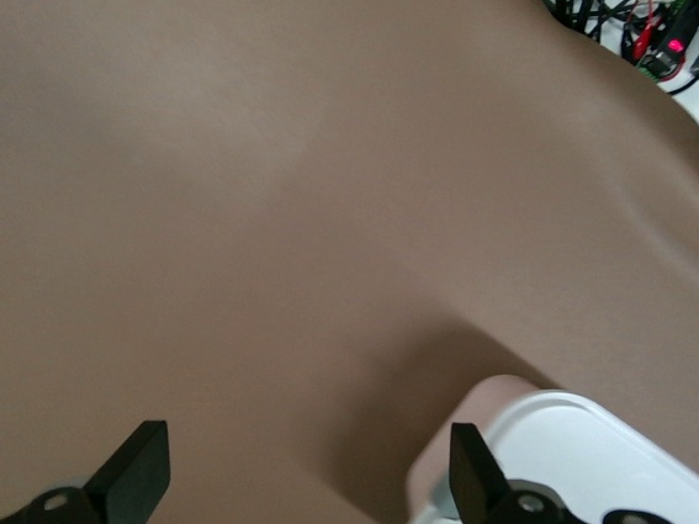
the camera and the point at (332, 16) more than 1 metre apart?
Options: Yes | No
No
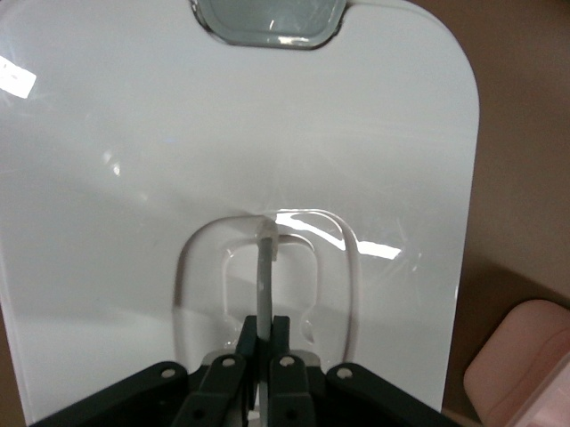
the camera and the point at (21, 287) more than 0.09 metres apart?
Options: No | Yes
Yes
